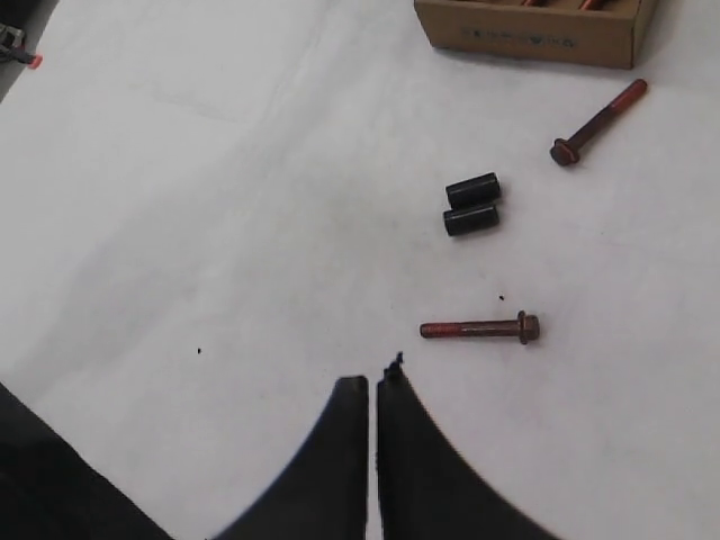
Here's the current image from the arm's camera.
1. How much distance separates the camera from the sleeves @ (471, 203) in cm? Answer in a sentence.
Measured from the camera, the sleeves @ (471, 203) is 37.4 centimeters away.
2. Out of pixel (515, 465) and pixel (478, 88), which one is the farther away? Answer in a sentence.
Of the two, pixel (515, 465) and pixel (478, 88), the farther is pixel (478, 88).
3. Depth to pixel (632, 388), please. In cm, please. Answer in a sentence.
Pixel (632, 388) is at a depth of 31.5 centimeters.
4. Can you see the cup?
No.
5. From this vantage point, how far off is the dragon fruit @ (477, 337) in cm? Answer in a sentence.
I can't spot any dragon fruit.
